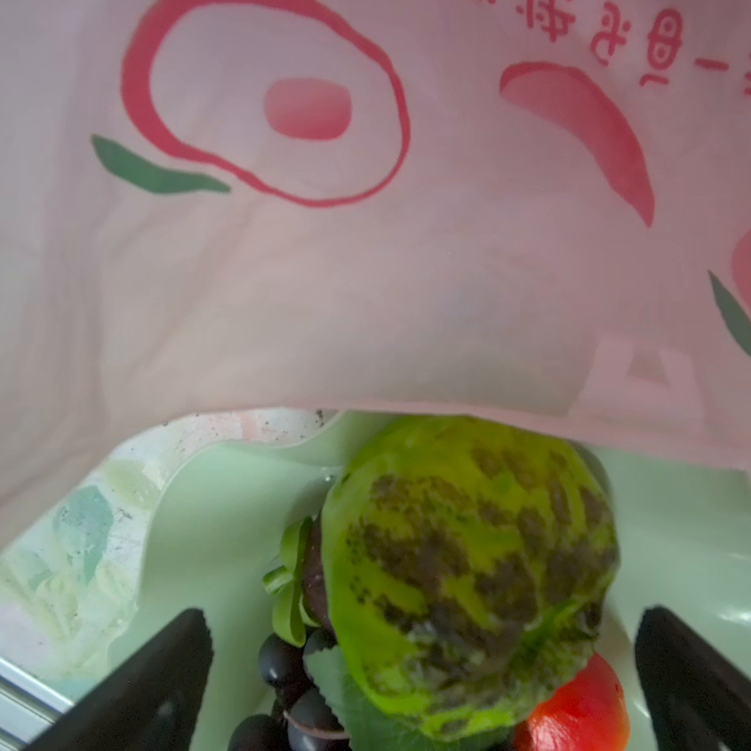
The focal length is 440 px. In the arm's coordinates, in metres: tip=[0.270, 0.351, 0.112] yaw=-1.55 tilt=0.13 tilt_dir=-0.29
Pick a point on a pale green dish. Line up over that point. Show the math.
Pale green dish: pixel (216, 510)
Where the gripper would land: (418, 634)
Offset right in the picture ≈ -0.059 m
Offset up in the picture ≈ 0.001 m
Picture right, in the arm's axes = (cos(yaw), sin(yaw)) = (cos(-1.55), sin(-1.55)) = (0.021, -1.000)
Picture up, in the arm's axes = (-sin(yaw), cos(yaw)) = (1.000, 0.021)
Move = offset right · picture right + offset up · picture up = -0.059 · (0.021, -1.000) + 0.001 · (1.000, 0.021) = (0.000, 0.059) m
Target = tip + move = (0.270, 0.351) + (0.000, 0.059) = (0.270, 0.410) m
Length of the move = √(0.000² + 0.059²) = 0.059 m
Lined up before moving (within 0.02 m)? 0.059 ≥ 0.02, so no
